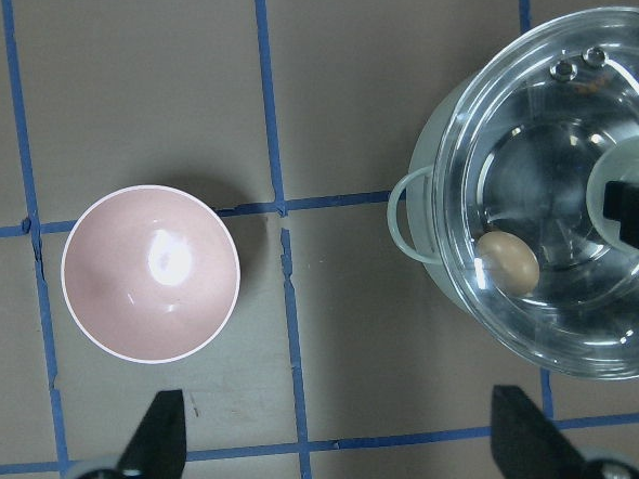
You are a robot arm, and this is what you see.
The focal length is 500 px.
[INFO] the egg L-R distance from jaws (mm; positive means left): -154
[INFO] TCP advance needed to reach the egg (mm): 236
